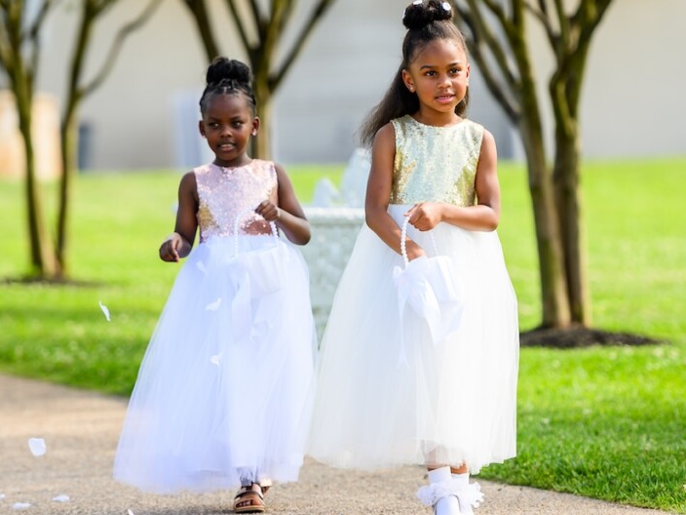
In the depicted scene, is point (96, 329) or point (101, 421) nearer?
point (101, 421)

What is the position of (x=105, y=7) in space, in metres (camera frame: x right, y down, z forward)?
(-2.13, -2.24, 25.12)

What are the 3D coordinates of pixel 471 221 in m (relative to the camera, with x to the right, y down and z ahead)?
(0.40, -0.11, 8.80)

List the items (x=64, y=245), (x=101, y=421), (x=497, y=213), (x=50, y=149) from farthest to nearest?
(x=50, y=149), (x=64, y=245), (x=101, y=421), (x=497, y=213)

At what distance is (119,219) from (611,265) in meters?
9.65

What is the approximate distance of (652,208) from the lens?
34.0 m

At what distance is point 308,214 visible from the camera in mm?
14518

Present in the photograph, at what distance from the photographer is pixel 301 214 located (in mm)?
9994

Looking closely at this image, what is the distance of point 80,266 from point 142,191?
34.2 feet

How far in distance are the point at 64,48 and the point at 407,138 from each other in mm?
41078

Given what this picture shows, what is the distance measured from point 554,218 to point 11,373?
10.9 feet

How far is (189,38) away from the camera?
48.4 m

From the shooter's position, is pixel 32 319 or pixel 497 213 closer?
pixel 497 213

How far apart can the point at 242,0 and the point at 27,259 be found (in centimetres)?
1894

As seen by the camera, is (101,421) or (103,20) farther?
(103,20)

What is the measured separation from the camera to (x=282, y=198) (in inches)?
392

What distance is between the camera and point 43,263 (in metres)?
24.7

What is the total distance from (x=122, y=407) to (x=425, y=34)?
220 inches

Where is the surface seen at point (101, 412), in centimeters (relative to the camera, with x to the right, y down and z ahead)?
(-118, 76, 1371)

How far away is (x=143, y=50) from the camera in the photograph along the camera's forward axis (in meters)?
48.4

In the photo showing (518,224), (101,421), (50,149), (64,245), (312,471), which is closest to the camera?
(312,471)

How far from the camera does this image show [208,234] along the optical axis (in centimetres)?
989

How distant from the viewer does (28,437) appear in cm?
1246
